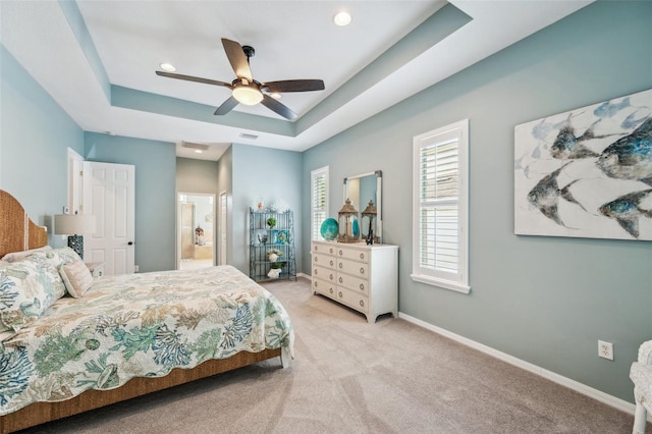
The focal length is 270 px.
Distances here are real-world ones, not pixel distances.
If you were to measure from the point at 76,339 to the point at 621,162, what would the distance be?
3.59 m

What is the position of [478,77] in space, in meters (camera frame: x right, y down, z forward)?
(1.47, -1.34, 2.62)

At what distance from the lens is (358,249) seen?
11.4 feet

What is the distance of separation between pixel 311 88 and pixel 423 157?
1508 mm

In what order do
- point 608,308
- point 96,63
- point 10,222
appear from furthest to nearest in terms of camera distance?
point 96,63 > point 10,222 > point 608,308

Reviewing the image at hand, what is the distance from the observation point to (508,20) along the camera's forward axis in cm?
208

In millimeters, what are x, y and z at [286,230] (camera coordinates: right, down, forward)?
(-821, 288, 5695)

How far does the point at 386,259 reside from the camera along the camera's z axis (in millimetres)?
3412

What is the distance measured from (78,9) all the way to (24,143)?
54.9 inches

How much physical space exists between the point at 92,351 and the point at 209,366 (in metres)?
0.73

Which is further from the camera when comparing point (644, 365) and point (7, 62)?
point (7, 62)

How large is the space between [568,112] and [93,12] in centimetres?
390

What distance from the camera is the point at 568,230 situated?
202 cm

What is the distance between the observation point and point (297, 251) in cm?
591

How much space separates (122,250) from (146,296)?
3445 mm

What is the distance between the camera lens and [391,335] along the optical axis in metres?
2.95

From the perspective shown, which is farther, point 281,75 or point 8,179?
point 281,75

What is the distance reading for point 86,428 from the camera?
165 centimetres

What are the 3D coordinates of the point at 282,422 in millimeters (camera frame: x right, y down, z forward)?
(-270, 1281, 1697)

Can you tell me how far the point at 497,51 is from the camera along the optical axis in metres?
2.46

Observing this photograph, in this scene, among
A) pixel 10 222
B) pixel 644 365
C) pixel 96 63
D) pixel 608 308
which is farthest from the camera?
pixel 96 63

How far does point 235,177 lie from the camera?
5309 millimetres

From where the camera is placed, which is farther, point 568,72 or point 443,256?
point 443,256
